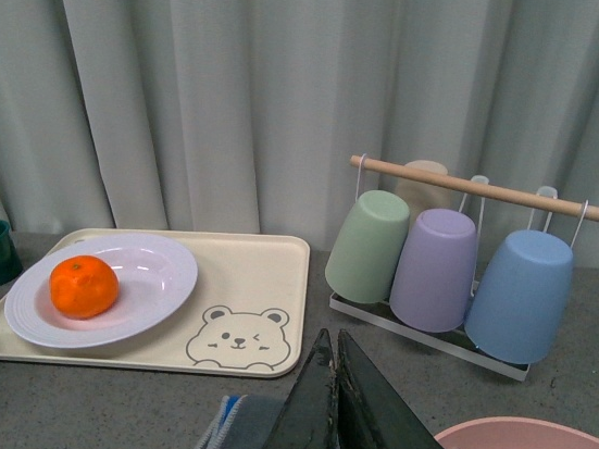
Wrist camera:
As far as I can tell, the surface at (510, 265) is 36.7 cm from the camera.
The distance from the camera to the surface at (272, 146) is 59.6 cm.
Along the camera's viewing axis, the surface at (9, 138) is 62.4 cm out.
Along the camera's viewing axis, the surface at (482, 137) is 60.6 cm out.
The depth at the surface at (240, 123) is 56.3 cm.
The surface at (240, 123) and the surface at (482, 137) sit about 33.0 cm from each other.
The surface at (197, 142) has a depth from the camera of 57.2 cm.
